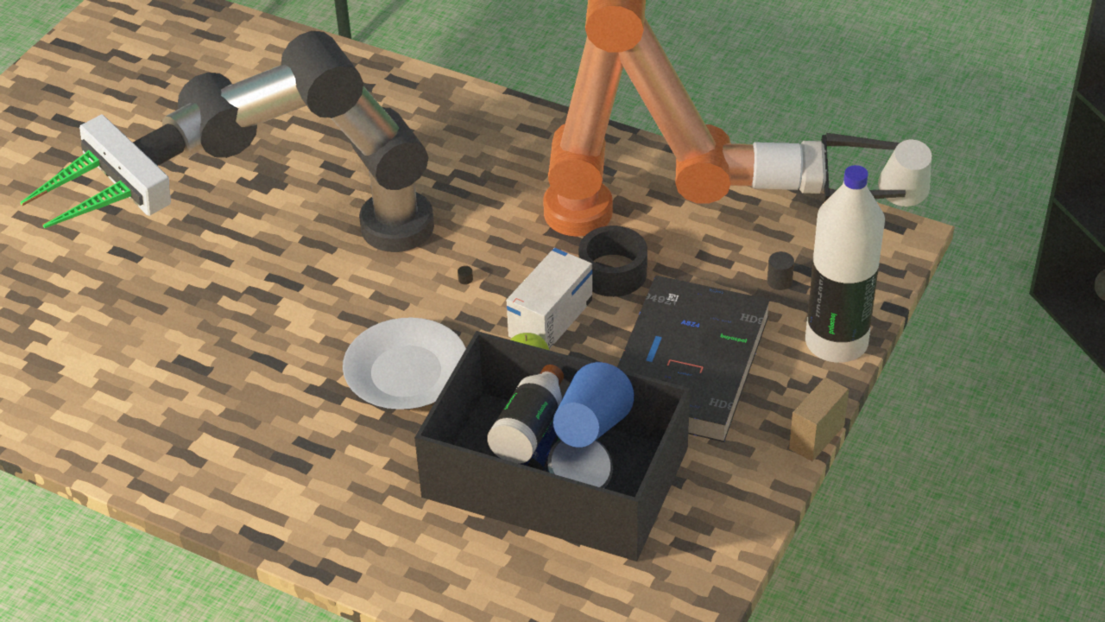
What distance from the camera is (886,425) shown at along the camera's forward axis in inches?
138.46

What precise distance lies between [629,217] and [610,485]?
0.52 m

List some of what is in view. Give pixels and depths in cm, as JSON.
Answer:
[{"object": "cylinder", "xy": [780, 270], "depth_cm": 275.1}, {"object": "bottle", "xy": [527, 415], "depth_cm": 242.8}]

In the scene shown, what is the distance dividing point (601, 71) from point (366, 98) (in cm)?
32.7

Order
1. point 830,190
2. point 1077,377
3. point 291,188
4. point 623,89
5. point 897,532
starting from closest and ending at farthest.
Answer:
1. point 830,190
2. point 291,188
3. point 897,532
4. point 1077,377
5. point 623,89

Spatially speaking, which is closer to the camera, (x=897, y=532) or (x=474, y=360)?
(x=474, y=360)

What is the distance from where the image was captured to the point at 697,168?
2740 millimetres

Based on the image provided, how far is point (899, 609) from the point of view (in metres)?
3.23

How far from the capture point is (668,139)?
2.74 metres

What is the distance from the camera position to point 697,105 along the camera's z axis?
4.17 metres

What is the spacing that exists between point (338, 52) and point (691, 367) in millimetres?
641

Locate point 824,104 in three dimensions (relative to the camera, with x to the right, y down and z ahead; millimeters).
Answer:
(588, -446, 4162)

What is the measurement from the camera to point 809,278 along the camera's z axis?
279.4 cm

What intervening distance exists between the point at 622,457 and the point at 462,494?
0.23 metres

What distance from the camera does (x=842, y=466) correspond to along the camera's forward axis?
345.1cm

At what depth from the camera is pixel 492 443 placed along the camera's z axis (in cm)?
243.9

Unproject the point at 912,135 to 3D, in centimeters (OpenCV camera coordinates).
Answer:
(76.1, -37.2, 408.3)

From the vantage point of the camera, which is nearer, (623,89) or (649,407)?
(649,407)
